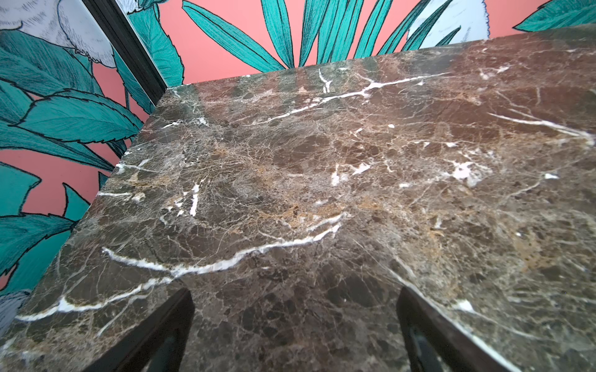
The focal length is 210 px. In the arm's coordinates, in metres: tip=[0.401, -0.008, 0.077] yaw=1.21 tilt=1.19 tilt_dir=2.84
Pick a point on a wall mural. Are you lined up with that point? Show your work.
Wall mural: at (60, 118)
Spot straight below the gripper: (304, 325)
Offset right in the picture ~ -0.296 m
Offset up in the picture ~ 0.211 m
Picture right, in the arm's axes = (cos(yaw), sin(yaw)) = (cos(1.21), sin(1.21)) = (0.353, 0.936)
Picture up, in the arm's axes = (-sin(yaw), cos(yaw)) = (-0.936, 0.353)
Move = offset right * picture right + offset up * picture up = -0.296 * (0.353, 0.936) + 0.211 * (-0.936, 0.353) = (-0.302, -0.203) m
Target = tip + move = (0.401, -0.008) + (-0.302, -0.203) = (0.099, -0.211) m
Distance to move = sqrt((-0.302)**2 + (-0.203)**2) = 0.364 m
Lined up (within 0.02 m)? 0.364 >= 0.02, so no
